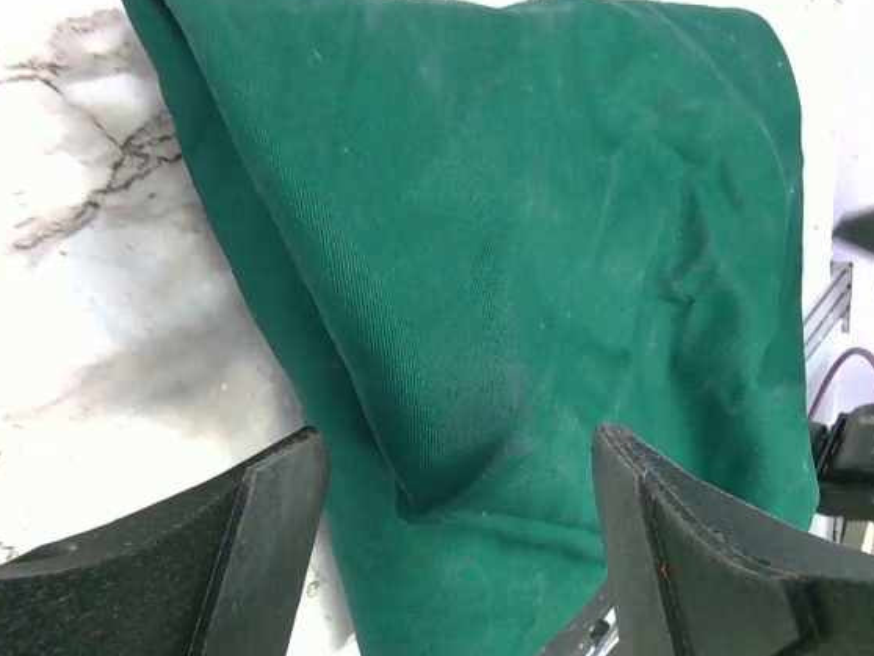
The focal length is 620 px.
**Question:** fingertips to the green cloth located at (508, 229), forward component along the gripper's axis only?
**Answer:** approximately 6.3 centimetres

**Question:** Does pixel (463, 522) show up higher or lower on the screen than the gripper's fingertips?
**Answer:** lower

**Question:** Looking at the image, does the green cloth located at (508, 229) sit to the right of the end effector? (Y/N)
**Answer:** Y

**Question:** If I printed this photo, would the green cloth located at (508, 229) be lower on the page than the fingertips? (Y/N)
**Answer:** N

